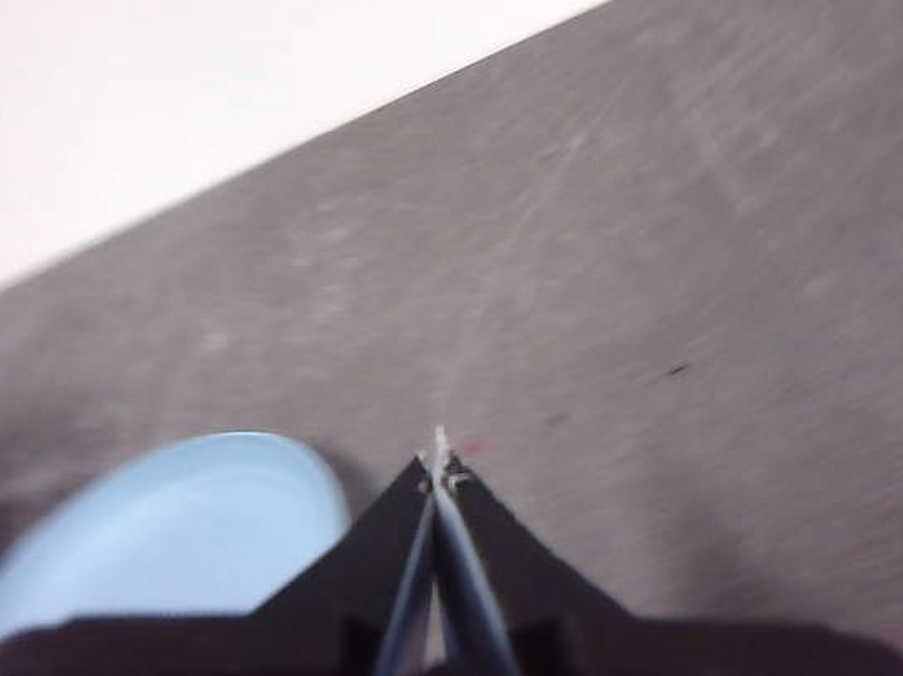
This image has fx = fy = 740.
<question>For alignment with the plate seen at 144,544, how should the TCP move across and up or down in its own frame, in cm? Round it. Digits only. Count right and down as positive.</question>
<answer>(-13, 14)</answer>
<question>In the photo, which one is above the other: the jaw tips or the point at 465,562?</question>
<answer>the jaw tips</answer>
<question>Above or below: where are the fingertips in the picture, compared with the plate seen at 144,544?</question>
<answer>above</answer>
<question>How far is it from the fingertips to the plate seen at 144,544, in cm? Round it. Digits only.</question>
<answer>26</answer>
